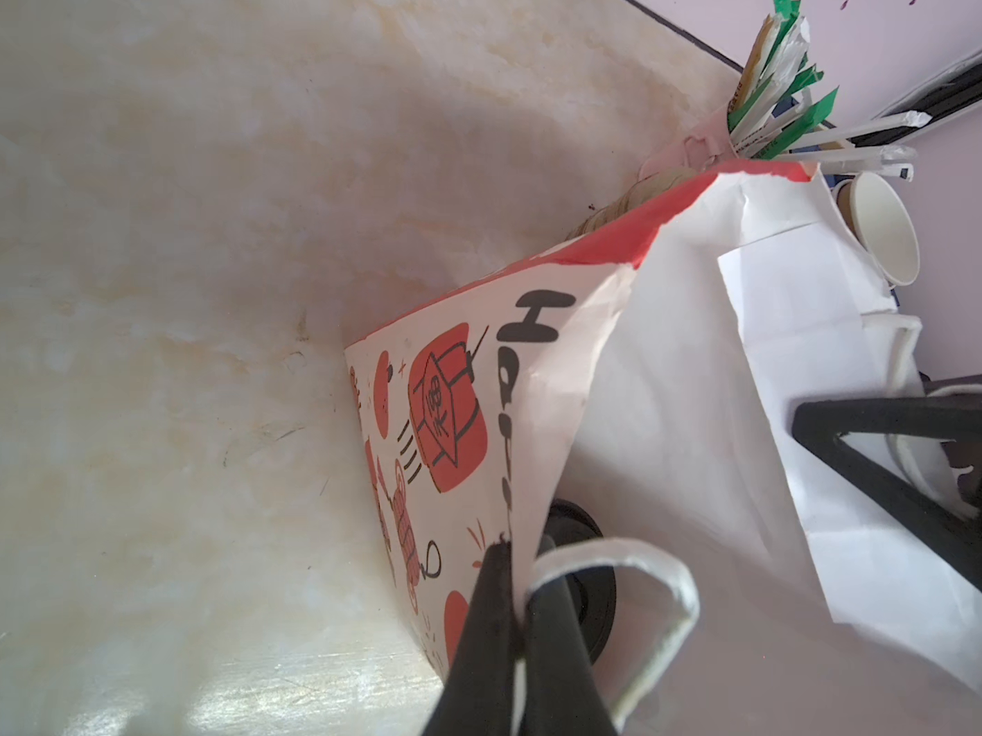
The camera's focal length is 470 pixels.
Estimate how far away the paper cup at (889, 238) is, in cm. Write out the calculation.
Physical size ≈ 8.8 cm
Edges: (853, 178), (914, 279)
Apparent size = √((914 − 853)² + (279 − 178)²) = 118 px
Distance from the camera = focal length × physical size / apparent size = 470 × 8.8 / 118 = 35.1 cm
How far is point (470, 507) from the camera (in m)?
0.112
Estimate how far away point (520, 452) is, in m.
0.089
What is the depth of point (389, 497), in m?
0.184
